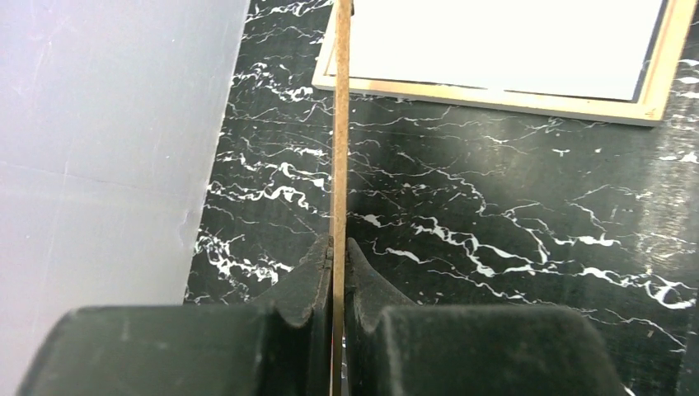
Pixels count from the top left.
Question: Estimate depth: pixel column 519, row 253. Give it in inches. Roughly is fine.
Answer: 16

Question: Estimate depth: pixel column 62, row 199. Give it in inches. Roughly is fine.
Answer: 19

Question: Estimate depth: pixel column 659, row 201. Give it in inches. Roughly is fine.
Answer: 14

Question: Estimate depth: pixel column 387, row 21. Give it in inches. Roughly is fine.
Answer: 21

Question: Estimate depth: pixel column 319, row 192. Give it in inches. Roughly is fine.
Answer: 22

